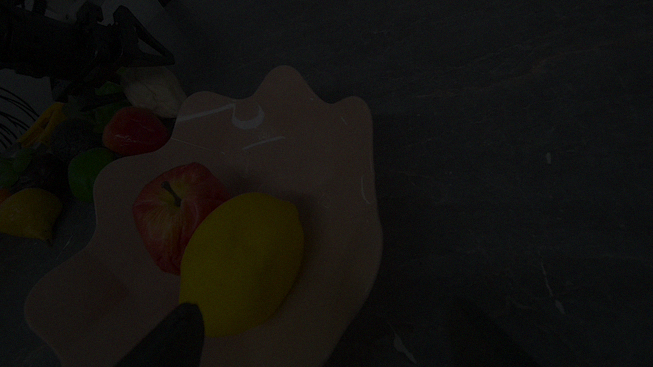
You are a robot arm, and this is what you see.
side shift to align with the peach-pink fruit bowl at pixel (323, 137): right: 2 millimeters
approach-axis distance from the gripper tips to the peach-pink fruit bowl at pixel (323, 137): 153 millimeters
